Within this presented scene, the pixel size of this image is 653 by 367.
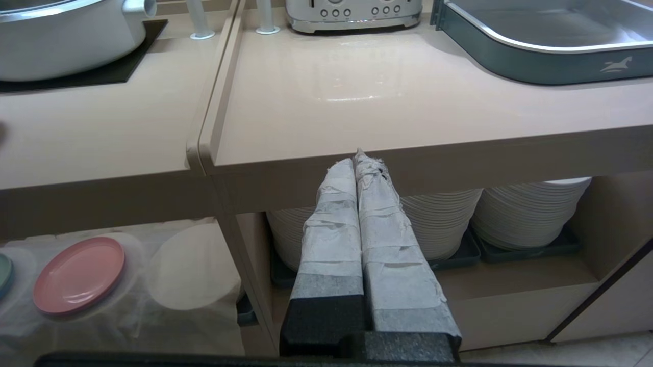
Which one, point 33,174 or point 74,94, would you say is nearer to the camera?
point 33,174

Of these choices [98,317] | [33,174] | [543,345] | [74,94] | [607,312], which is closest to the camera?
[33,174]

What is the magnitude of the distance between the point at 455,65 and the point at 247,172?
435 millimetres

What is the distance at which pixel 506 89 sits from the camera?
0.54m

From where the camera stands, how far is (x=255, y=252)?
64.7 cm

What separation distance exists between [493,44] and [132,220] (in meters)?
0.65

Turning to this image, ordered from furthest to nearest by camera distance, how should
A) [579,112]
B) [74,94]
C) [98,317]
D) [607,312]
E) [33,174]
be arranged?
[607,312] → [98,317] → [74,94] → [579,112] → [33,174]

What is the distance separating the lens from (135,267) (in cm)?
79.1

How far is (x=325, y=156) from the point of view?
16.76 inches

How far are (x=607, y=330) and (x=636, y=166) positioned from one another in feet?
2.73

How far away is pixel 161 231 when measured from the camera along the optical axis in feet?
2.87

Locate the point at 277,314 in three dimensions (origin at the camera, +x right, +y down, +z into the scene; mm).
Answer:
(-120, 306, 772)

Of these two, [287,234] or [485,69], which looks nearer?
[485,69]

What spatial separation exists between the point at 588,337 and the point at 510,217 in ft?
2.18

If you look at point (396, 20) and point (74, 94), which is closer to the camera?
point (74, 94)

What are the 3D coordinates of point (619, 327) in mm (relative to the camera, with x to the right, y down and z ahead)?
(925, 457, 1040)

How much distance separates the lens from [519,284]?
2.664 feet

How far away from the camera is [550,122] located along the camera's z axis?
465 millimetres

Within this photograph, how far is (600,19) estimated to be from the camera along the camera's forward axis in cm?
70.9

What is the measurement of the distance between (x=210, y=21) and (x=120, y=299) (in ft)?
2.30

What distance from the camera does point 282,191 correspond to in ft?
1.51

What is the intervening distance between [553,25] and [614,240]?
0.53 meters

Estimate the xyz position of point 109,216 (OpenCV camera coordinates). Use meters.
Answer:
(-0.308, 0.046, 0.460)
